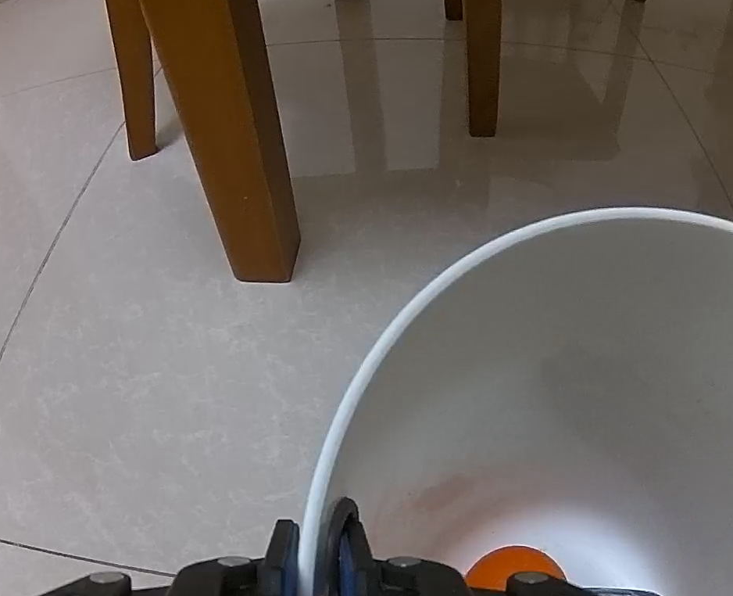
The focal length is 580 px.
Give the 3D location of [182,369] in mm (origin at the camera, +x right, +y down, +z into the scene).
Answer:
(-151, 56, 462)

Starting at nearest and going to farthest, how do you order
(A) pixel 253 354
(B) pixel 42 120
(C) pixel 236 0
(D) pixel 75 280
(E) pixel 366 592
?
(E) pixel 366 592
(C) pixel 236 0
(A) pixel 253 354
(D) pixel 75 280
(B) pixel 42 120

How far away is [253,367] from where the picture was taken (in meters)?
0.46

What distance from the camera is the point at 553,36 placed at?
0.80 m

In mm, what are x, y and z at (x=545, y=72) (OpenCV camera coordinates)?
(243, -313, 730)

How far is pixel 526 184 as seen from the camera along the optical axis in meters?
0.58

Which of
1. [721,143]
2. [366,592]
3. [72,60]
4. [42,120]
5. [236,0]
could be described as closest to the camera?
[366,592]

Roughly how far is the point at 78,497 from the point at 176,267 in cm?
23.3

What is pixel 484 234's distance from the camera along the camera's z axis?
0.54m

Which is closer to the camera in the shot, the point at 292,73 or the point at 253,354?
the point at 253,354

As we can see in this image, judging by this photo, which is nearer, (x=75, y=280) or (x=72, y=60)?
(x=75, y=280)

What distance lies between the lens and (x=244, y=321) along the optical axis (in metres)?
0.49

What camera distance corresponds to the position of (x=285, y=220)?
49.1 centimetres

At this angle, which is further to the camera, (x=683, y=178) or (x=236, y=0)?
(x=683, y=178)

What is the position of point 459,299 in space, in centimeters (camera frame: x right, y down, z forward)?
(2.6, 0.0, 16.3)

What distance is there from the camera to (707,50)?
32.10 inches

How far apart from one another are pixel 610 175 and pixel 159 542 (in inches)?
22.13

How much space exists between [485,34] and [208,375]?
1.359 feet

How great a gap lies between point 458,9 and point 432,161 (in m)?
0.39

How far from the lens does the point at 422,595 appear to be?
8.4 centimetres

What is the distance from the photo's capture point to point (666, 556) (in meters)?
0.20

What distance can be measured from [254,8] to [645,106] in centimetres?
54.5

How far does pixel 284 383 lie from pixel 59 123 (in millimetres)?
574
